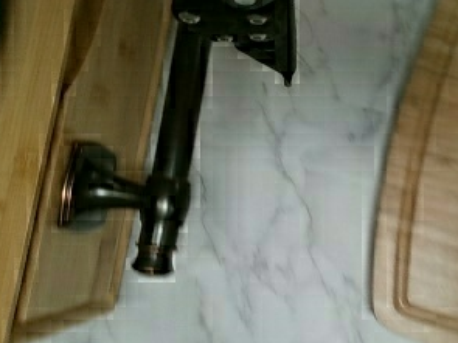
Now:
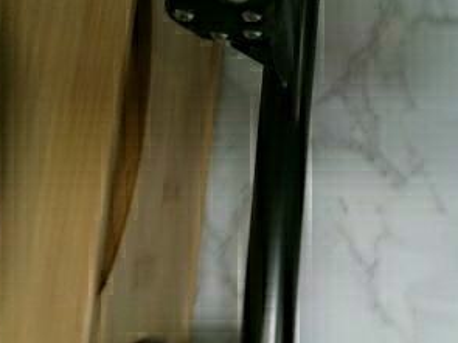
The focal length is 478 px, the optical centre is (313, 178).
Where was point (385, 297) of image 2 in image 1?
[287, 157]
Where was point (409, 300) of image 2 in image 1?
[303, 160]
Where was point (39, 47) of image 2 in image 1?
out of view
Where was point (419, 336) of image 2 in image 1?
[308, 186]
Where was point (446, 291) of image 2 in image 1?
[331, 156]
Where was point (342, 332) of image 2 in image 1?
[253, 179]
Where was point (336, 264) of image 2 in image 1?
[254, 131]
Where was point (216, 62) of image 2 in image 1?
out of view
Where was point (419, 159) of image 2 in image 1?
[324, 58]
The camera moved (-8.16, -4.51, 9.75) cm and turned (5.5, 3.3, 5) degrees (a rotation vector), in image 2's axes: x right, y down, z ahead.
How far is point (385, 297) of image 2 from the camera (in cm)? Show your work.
Match in image 1: (287, 157)
Lens distortion: small
Without the rotation = (287, 157) rotated by (-5.5, -3.3, -5) degrees = (260, 206)
Disparity in x = 260 − 385 = -125 px
Pixels from centre = 260 − 313 = -53 px
Depth = (focal length × move right − pixels from centre × move ahead) ÷ disparity = (478 × (-8.16) − (-53) × 9.75) ÷ (-125) = (-3900.48 − (-516.75)) ÷ (-125) = -3383.73 ÷ (-125) = 27.1 cm
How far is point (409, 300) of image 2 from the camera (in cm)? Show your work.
Match in image 1: (303, 160)
Lens distortion: small
Without the rotation = (303, 160) rotated by (-5.5, -3.3, -5) degrees = (276, 208)
Disparity in x = 276 − 409 = -133 px
Pixels from centre = 276 − 313 = -37 px
Depth = (focal length × move right − pixels from centre × move ahead) ÷ disparity = (478 × (-8.16) − (-37) × 9.75) ÷ (-133) = (-3900.48 − (-360.75)) ÷ (-133) = -3539.73 ÷ (-133) = 26.6 cm
